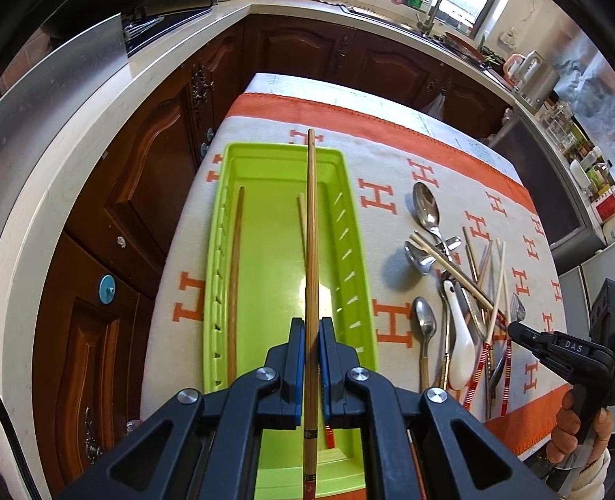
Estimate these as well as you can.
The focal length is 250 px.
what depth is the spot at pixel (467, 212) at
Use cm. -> 31.7
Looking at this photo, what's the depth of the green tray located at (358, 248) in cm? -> 19.6
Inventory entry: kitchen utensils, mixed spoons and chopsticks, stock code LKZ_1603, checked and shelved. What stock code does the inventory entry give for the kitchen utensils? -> The stock code given for the kitchen utensils is LKZ_1603.
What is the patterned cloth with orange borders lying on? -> On the table
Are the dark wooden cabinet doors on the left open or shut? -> The dark wooden cabinet doors on the left are shut.
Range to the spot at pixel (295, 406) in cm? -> 6.4
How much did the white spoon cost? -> The photo can't show what the white spoon cost, so I can't tell.
